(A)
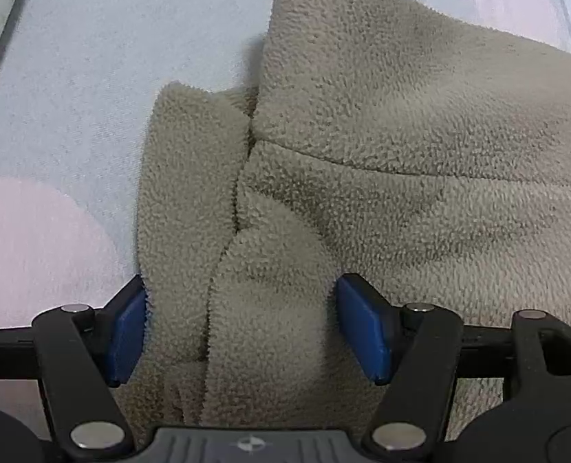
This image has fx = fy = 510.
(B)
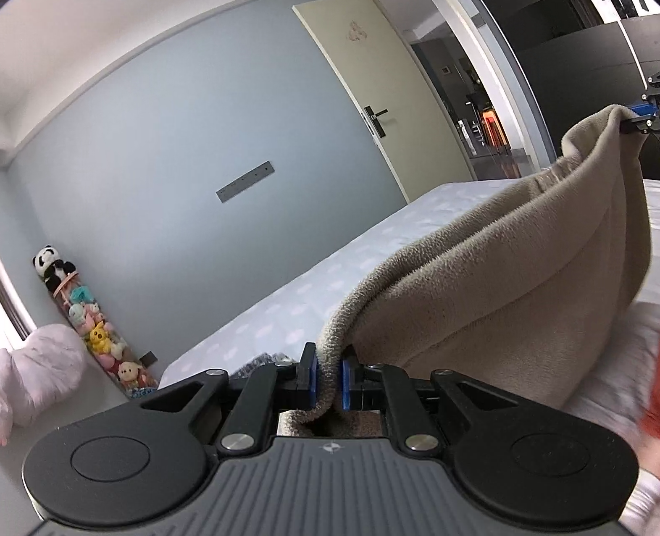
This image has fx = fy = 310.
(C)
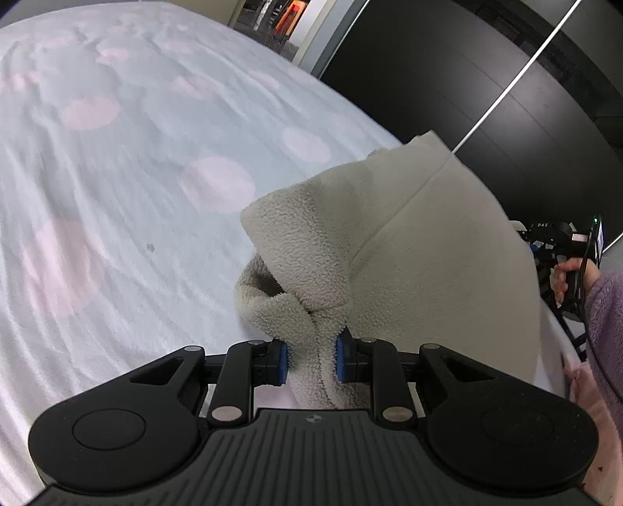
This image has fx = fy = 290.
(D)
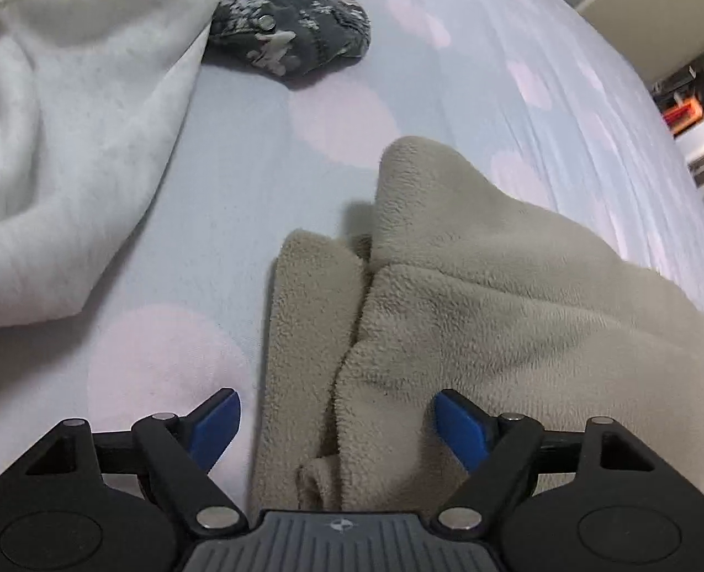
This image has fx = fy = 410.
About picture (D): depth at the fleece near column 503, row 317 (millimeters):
146
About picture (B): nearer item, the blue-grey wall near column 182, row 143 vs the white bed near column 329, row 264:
white bed
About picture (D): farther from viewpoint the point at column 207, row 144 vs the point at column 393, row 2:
point at column 393, row 2
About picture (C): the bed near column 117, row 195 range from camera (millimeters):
159
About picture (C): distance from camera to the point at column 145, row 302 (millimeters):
136
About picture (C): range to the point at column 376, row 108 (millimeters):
1252
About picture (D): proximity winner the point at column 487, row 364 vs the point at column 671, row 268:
point at column 487, row 364
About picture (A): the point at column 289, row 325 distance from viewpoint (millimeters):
138
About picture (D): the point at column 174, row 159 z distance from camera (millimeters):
166
